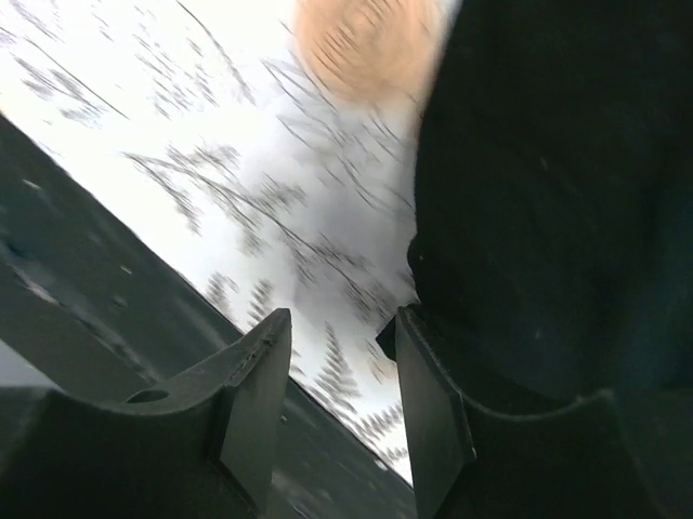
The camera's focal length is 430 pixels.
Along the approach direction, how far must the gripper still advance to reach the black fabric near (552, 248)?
0.006 metres
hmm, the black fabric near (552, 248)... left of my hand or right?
right
